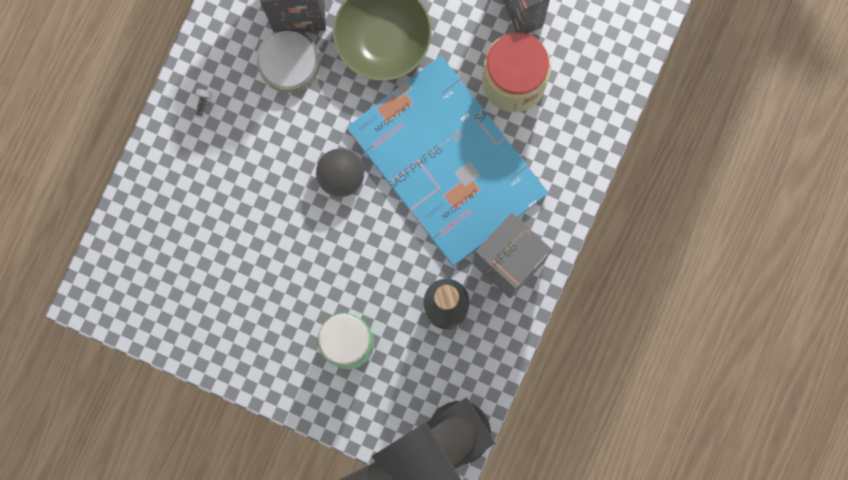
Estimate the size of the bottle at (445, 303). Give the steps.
Actual size ≈ 6.8 cm
Edges: (441, 328), (450, 279)
Size in pixels = √((450 - 441)² + (328 - 279)²) = 50 px
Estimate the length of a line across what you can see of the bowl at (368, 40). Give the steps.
Actual size ≈ 13.2 cm
Edges: (334, 40), (430, 40)
Size in pixels = 430 - 334 = 96 px
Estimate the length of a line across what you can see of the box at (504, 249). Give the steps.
Actual size ≈ 7.1 cm
Edges: (490, 236), (531, 274)
Size in pixels = √((531 - 490)² + (274 - 236)²) = 56 px
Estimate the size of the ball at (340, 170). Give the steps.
Actual size ≈ 6.5 cm
Edges: (340, 148), (340, 196)
Size in pixels = 196 - 148 = 48 px
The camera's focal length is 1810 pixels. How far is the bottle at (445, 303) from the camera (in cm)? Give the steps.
Depth = focal length · actual size / size in pixels = 1810 · 6.8 / 50 = 246.2 cm
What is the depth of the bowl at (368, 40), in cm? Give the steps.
Depth = focal length · actual size / size in pixels = 1810 · 13.2 / 96 = 248.9 cm
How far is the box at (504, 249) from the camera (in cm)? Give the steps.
Depth = focal length · actual size / size in pixels = 1810 · 7.1 / 56 = 229.5 cm
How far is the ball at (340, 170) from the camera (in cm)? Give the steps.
Depth = focal length · actual size / size in pixels = 1810 · 6.5 / 48 = 245.1 cm
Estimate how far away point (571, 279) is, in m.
3.21
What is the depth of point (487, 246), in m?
2.29
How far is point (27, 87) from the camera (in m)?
3.25
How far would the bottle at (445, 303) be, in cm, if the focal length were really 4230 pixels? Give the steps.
Depth = focal length · actual size / size in pixels = 4230 · 6.8 / 50 = 575.3 cm
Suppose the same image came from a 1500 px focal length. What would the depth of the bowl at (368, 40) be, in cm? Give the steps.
Depth = focal length · actual size / size in pixels = 1500 · 13.2 / 96 = 206.2 cm
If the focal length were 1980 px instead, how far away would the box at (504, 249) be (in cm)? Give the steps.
Depth = focal length · actual size / size in pixels = 1980 · 7.1 / 56 = 251.0 cm
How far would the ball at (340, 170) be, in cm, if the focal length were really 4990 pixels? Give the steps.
Depth = focal length · actual size / size in pixels = 4990 · 6.5 / 48 = 675.7 cm
